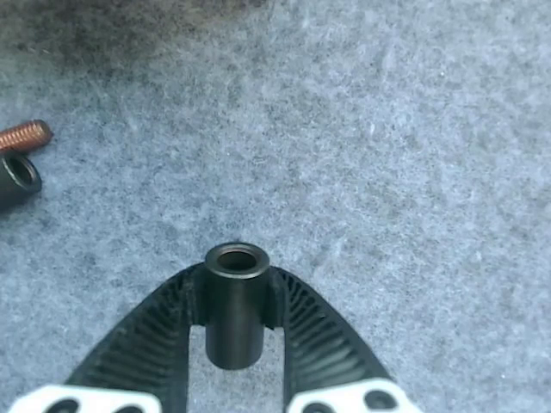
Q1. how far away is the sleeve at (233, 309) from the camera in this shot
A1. 109 millimetres.

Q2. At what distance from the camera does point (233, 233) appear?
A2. 151 millimetres.

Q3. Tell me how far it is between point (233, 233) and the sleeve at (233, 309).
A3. 46 millimetres.

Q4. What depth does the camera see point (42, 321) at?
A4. 151 millimetres.

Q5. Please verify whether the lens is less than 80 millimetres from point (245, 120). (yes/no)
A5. No.

